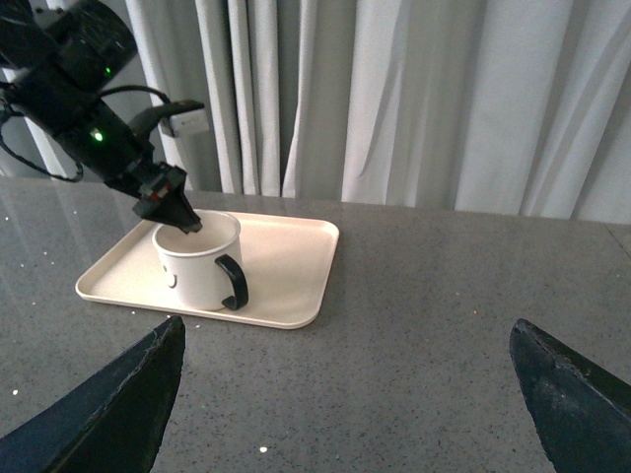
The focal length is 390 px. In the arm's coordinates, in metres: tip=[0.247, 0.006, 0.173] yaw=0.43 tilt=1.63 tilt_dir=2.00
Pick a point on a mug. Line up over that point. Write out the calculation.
Mug: pixel (200, 261)
Where the gripper would land: below the picture
Offset right in the picture ≈ -0.130 m
Offset up in the picture ≈ 0.270 m
Picture right, in the arm's axes = (cos(yaw), sin(yaw)) = (cos(0.43), sin(0.43)) = (0.909, 0.417)
Picture up, in the arm's axes = (-sin(yaw), cos(yaw)) = (-0.417, 0.909)
Move = offset right * picture right + offset up * picture up = -0.130 * (0.909, 0.417) + 0.270 * (-0.417, 0.909) = (-0.231, 0.191) m
New position = tip + move = (0.247, 0.006) + (-0.231, 0.191) = (0.016, 0.197) m
Distance to move = sqrt((-0.231)^2 + 0.191^2) = 0.300 m
Lined up before the move (within 0.02 m)? 0.300 >= 0.02, so no
